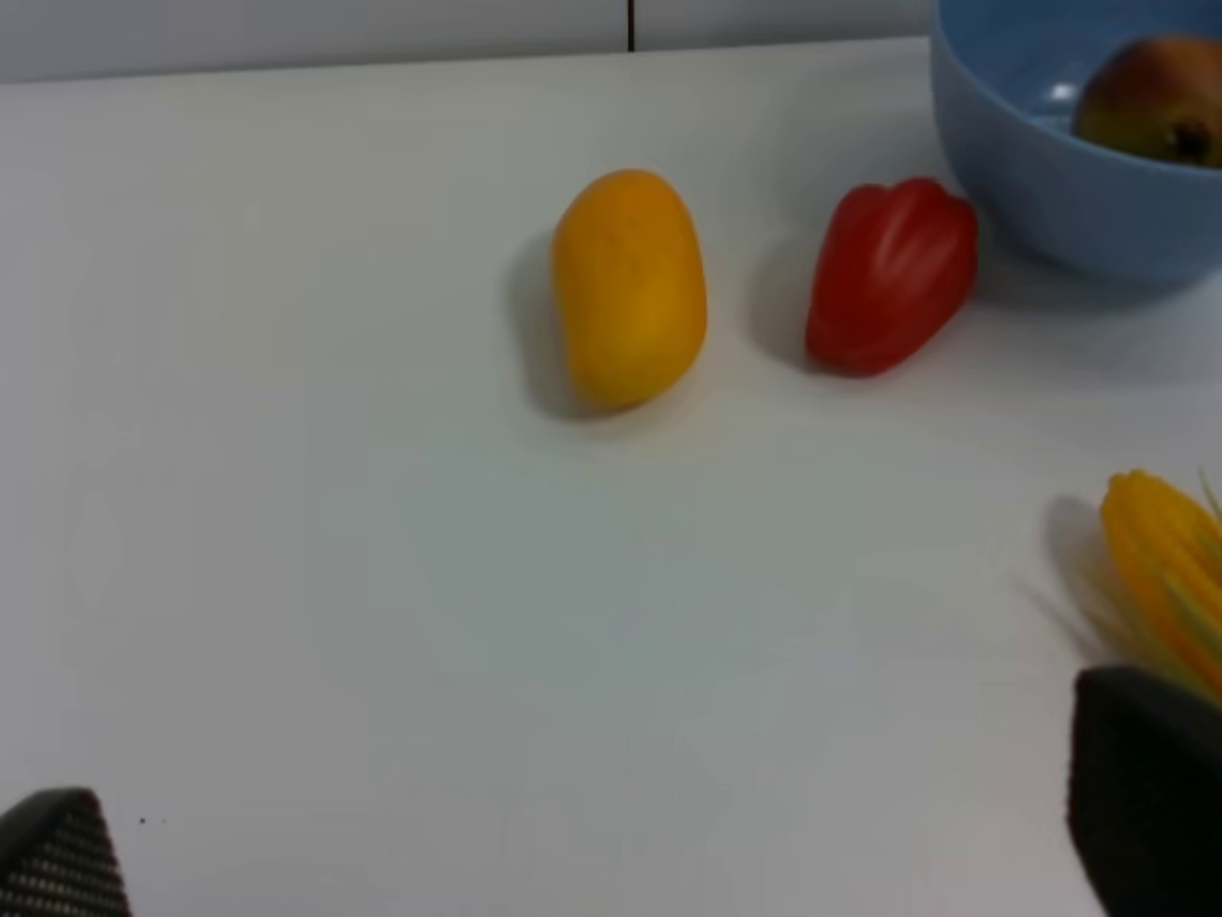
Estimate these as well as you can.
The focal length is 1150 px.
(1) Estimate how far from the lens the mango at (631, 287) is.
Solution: 39.5 cm.
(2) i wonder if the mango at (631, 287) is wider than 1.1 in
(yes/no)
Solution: Yes.
